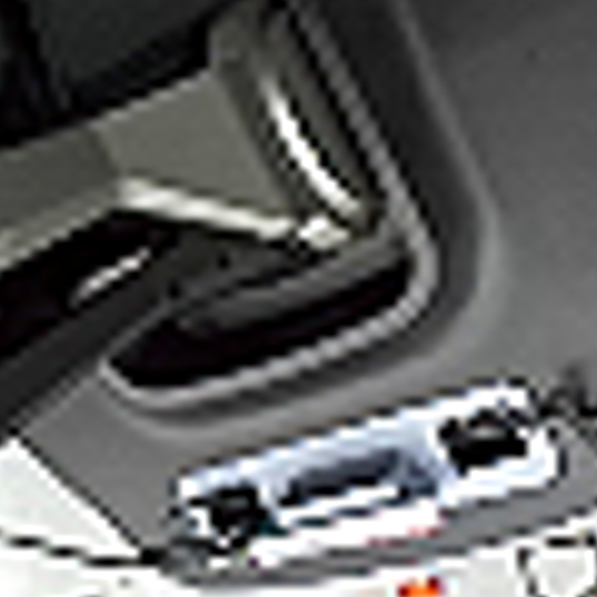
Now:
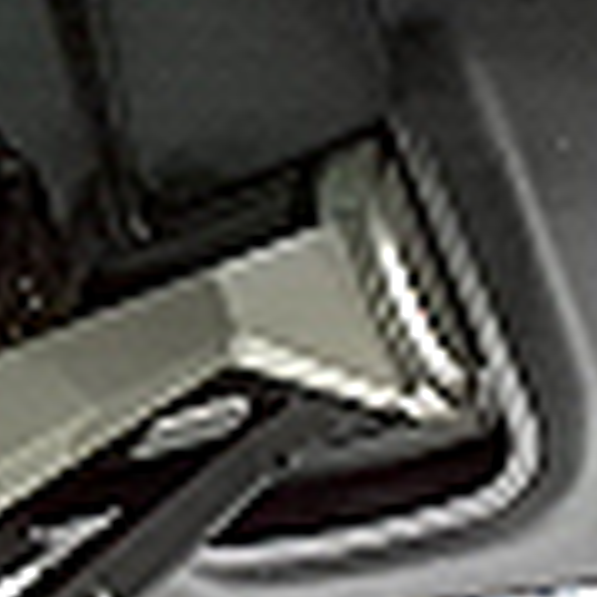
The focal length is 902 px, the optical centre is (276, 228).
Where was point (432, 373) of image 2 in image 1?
[326, 201]
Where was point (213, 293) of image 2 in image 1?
[95, 143]
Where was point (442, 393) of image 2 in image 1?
[342, 223]
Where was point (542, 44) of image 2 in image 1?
out of view
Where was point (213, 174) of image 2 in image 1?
[122, 42]
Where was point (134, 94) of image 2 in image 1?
out of view
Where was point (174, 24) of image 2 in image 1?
out of view
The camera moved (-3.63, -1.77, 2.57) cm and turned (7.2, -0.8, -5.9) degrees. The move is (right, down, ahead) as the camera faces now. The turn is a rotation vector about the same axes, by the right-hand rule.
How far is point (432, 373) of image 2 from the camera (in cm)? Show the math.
Match in image 1: (326, 201)
Lens distortion: small
With the camera's turn undone = (326, 201) rotated by (-7.2, 0.8, 5.9) degrees = (336, 320)
Parallax in x = 336 − 432 = -96 px
Pixels from centre = 336 − 276 = 60 px
Depth = (focal length × move right − pixels from centre × move ahead) / parallax = (902 × (-3.63) − 60 × 2.57) / (-96) = (-3274.26 − 154.2) / (-96) = -3428.46 / (-96) = 35.7 cm
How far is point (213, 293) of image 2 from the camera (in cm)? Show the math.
Match in image 1: (95, 143)
Lens distortion: small
With the camera's turn undone = (95, 143) rotated by (-7.2, 0.8, 5.9) degrees = (113, 239)
Parallax in x = 113 − 213 = -100 px
Pixels from centre = 113 − 276 = -163 px
Depth = (focal length × move right − pixels from centre × move ahead) / parallax = (902 × (-3.63) − (-163) × 2.57) / (-100) = (-3274.26 − (-418.91)) / (-100) = -2855.35 / (-100) = 28.6 cm
